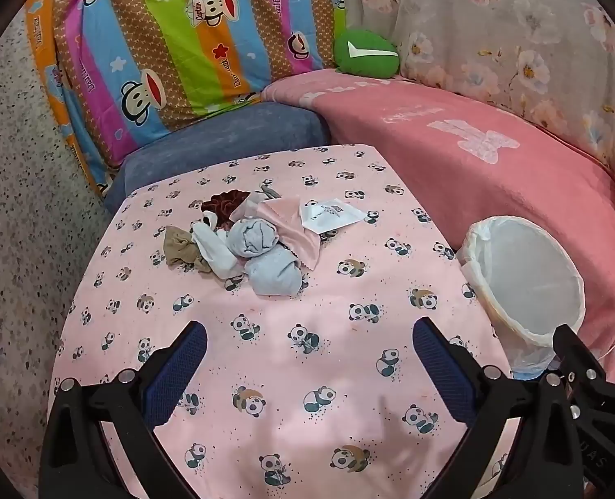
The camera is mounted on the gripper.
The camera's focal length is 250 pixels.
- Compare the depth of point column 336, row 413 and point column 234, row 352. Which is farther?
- point column 234, row 352
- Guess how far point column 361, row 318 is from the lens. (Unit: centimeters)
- approximately 27.2 centimetres
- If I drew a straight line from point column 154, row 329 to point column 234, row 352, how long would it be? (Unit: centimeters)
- approximately 12.5 centimetres
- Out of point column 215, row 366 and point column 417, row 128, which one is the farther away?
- point column 417, row 128
